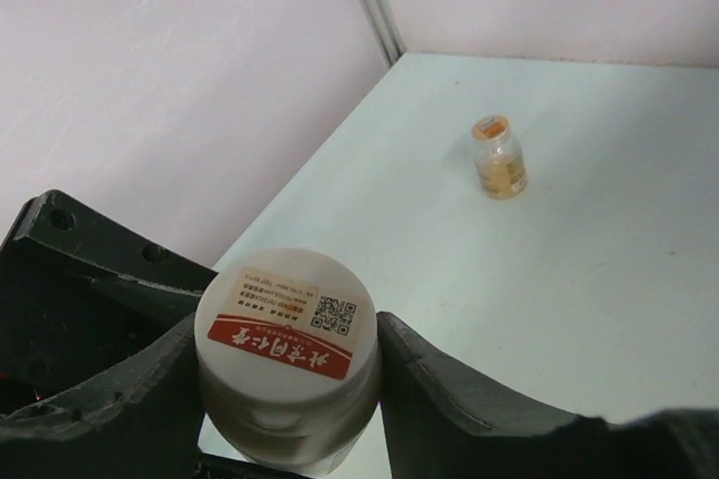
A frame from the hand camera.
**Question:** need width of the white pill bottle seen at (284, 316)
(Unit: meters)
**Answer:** 0.040

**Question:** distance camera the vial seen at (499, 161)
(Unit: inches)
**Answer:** 20.7

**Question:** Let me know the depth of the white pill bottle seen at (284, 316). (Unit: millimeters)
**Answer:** 108

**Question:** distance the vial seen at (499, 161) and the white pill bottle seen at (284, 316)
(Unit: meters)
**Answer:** 0.495

